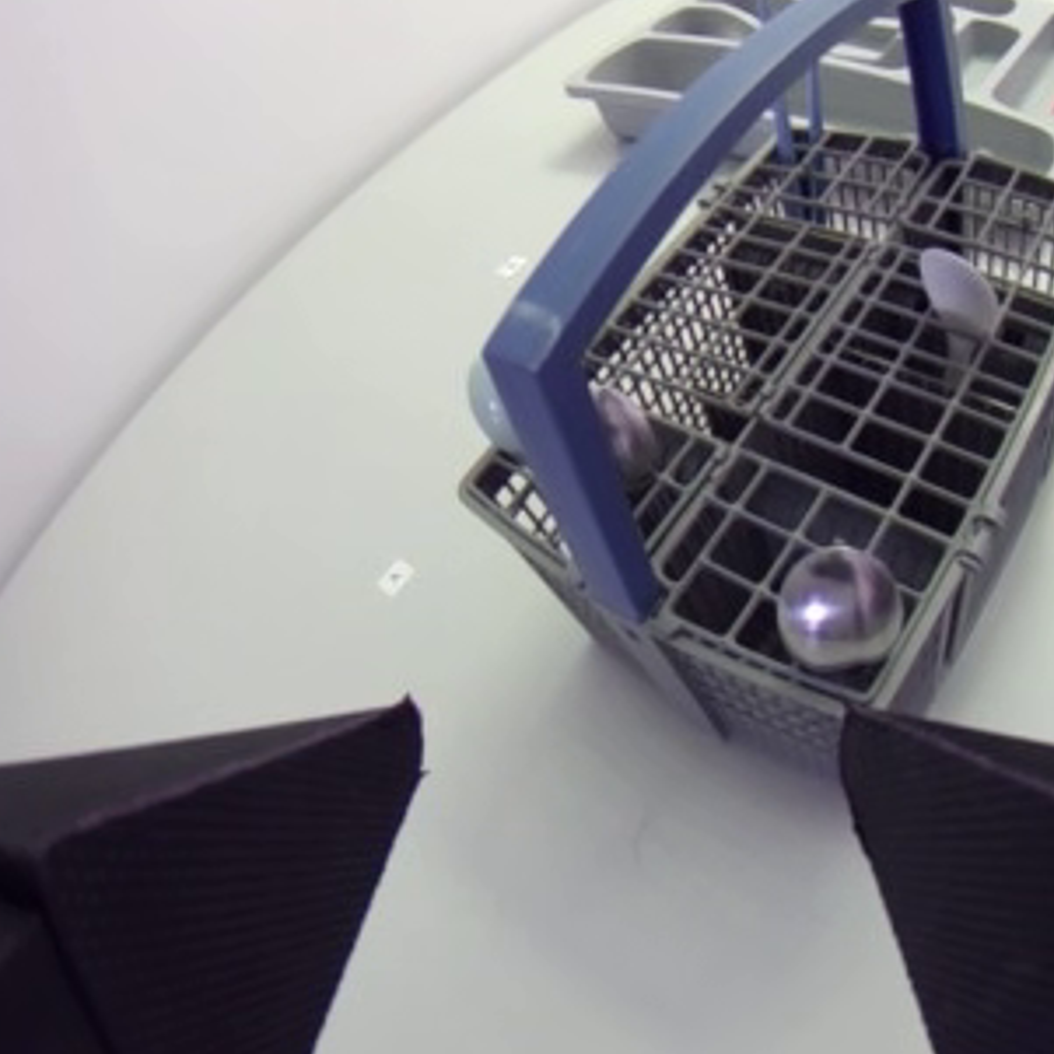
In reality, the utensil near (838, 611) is 1.1 in wide.
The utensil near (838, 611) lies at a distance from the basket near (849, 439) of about 2.5 in.
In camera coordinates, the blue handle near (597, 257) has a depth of 5.7 in.
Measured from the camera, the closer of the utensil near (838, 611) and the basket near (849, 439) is the utensil.
